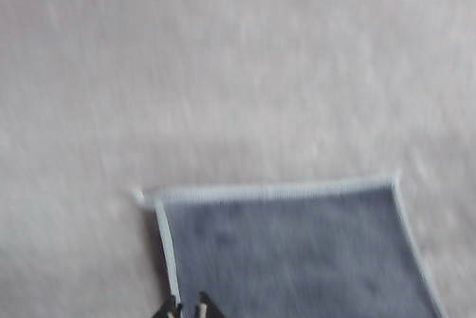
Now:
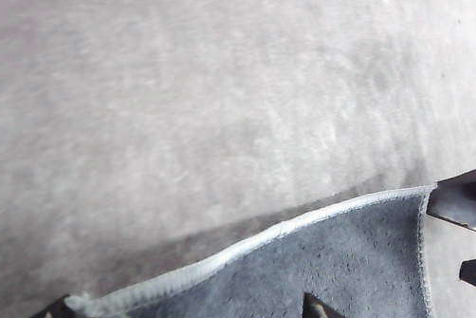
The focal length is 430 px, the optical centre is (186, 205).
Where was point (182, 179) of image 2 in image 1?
[200, 165]
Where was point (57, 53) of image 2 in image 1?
[137, 113]
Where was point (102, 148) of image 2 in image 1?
[157, 149]
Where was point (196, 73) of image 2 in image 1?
[209, 119]
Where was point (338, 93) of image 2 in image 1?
[319, 129]
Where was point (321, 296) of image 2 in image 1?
[304, 239]
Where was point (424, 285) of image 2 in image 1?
[413, 252]
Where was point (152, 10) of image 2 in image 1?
[183, 94]
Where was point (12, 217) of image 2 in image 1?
[117, 171]
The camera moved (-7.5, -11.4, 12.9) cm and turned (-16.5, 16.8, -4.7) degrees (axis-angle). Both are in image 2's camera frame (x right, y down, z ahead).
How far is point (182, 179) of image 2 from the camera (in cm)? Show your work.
In image 1: (200, 165)
Lens distortion: small
Corrected for the turn = (200, 165) rotated by (16.5, -16.8, 4.7) degrees = (76, 24)
Shift in y = 24 - 179 = -155 px
Pixels from centre = 24 - 205 = -181 px
Depth = (focal length * move down - pixels from centre * move ahead) / shift = (430 * (-11.4) - (-181) * 12.9) / (-155) = (-4902 - (-2334.9)) / (-155) = -2567.1 / (-155) = 16.6 cm
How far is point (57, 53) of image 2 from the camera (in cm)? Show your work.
In image 1: (137, 113)
Lens distortion: small
Corrected for the turn = (137, 113) rotated by (16.5, -16.8, 4.7) degrees = (1, -56)
Shift in y = -56 - 53 = -109 px
Pixels from centre = -56 - 205 = -261 px
Depth = (focal length * move down - pixels from centre * move ahead) / shift = (430 * (-11.4) - (-261) * 12.9) / (-109) = (-4902 - (-3366.9)) / (-109) = -1535.1 / (-109) = 14.1 cm
